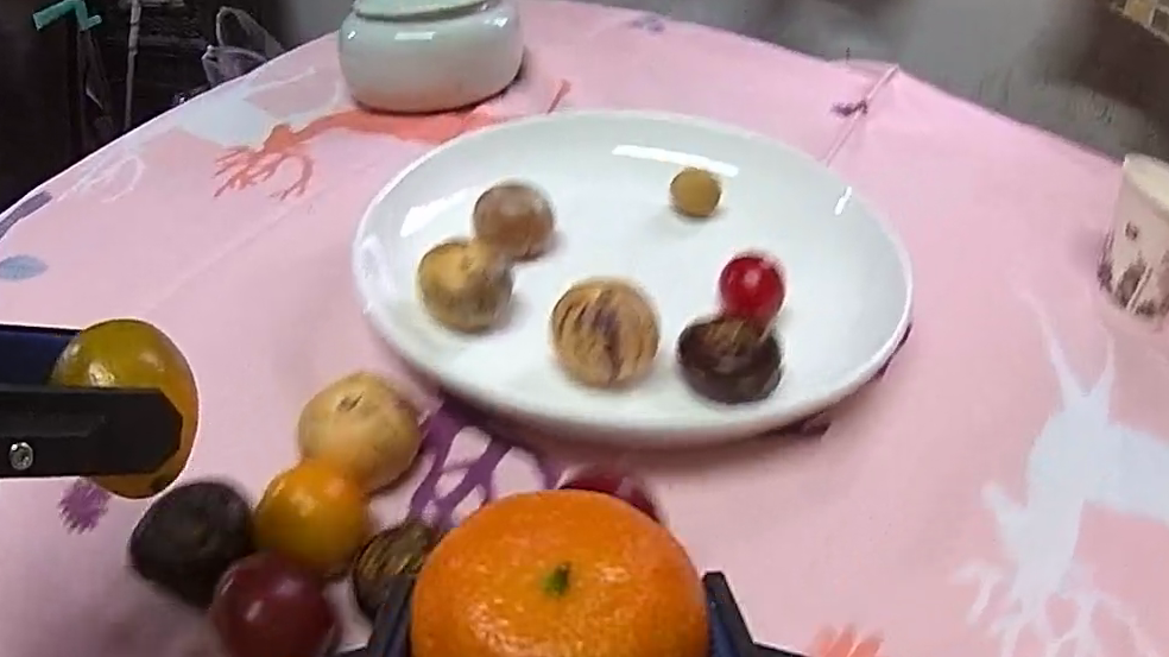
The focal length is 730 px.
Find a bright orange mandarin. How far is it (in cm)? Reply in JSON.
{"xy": [557, 618], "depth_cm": 9.2}
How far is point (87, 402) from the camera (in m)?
0.122
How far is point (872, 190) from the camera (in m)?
0.404
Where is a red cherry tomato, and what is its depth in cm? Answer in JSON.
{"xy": [754, 279], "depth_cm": 30.2}
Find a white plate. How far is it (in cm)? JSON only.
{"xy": [604, 168], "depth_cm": 40.6}
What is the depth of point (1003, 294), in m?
0.343
